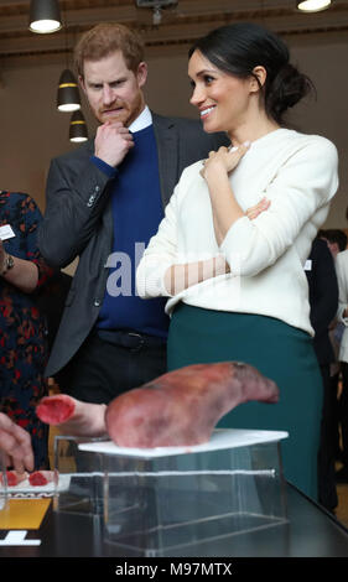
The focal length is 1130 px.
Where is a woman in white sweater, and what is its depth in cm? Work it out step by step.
Location: (238, 250)
Edges: (238, 24), (290, 481)
Size in pixels = √((290 - 238)² + (481 - 24)²) = 460 px
Real size ≈ 103.8 cm
Depth = focal length × real size / size in pixels = 1130 × 103.8 / 460 = 255.0 cm
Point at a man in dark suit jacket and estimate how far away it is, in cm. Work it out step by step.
Location: (113, 221)
Edges: (98, 399), (128, 31)
Size in pixels = √((128 - 98)² + (399 - 31)²) = 369 px
Real size ≈ 98.6 cm
Depth = focal length × real size / size in pixels = 1130 × 98.6 / 369 = 301.9 cm
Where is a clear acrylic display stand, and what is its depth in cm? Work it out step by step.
Location: (175, 489)
Edges: (58, 492), (284, 484)
Size in pixels = √((284 - 58)² + (492 - 484)²) = 226 px
Real size ≈ 36.4 cm
Depth = focal length × real size / size in pixels = 1130 × 36.4 / 226 = 182.0 cm
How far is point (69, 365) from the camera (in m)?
3.028
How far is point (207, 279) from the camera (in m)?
2.553
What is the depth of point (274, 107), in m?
2.704
